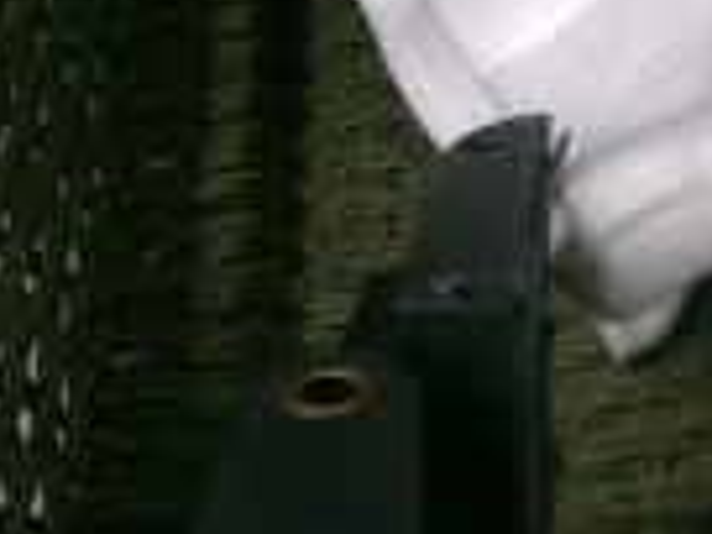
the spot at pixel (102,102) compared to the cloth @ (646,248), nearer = cloth @ (646,248)
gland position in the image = Gland not found.
